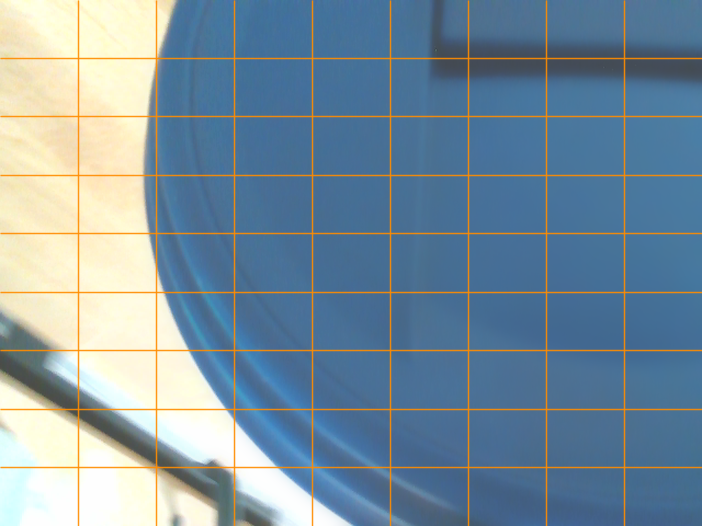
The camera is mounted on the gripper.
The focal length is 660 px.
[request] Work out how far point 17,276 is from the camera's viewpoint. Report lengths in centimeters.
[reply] 43.6 centimetres
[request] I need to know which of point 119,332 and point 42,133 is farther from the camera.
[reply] point 119,332
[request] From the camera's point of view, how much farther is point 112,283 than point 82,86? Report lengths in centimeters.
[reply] 7.1 centimetres
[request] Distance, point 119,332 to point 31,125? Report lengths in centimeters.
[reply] 15.6 centimetres
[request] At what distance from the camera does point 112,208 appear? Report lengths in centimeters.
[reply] 42.2 centimetres
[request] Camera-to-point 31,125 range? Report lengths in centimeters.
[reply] 38.7 centimetres
